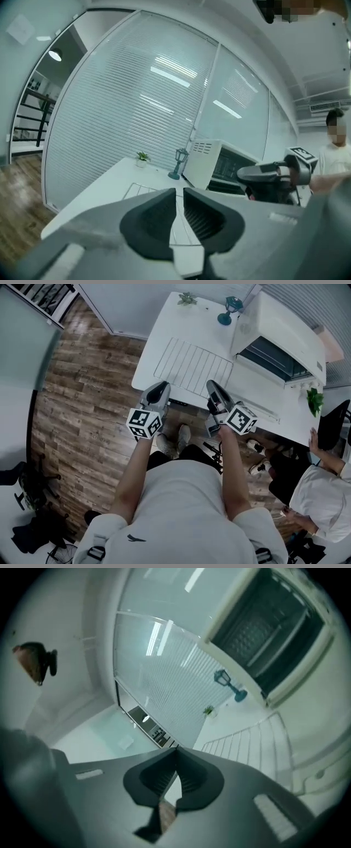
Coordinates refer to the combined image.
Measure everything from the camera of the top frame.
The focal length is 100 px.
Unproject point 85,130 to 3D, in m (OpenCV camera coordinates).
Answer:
(-0.610, -0.062, 0.518)

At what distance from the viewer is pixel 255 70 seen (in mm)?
986

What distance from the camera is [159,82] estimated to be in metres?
0.668

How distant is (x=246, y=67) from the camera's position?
0.948 m

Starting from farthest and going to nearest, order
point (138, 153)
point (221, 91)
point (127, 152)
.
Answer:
point (221, 91) > point (127, 152) > point (138, 153)

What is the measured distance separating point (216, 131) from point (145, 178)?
66.9cm

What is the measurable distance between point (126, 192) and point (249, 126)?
120.4 centimetres

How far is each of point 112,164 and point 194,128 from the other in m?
0.633

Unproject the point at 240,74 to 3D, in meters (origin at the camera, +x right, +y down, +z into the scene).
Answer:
(0.764, -0.769, 0.898)

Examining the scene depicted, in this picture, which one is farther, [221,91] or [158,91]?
[221,91]

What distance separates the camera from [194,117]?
2.417 feet

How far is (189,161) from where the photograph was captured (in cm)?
60.1

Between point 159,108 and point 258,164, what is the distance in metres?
0.742

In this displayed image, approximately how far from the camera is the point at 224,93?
32.25 inches

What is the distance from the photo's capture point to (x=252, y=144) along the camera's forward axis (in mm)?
930

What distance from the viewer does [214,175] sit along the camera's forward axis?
62.7 centimetres

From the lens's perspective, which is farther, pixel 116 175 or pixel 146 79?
pixel 146 79

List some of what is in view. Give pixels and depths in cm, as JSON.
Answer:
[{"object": "oven", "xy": [226, 165], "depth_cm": 68.9}]
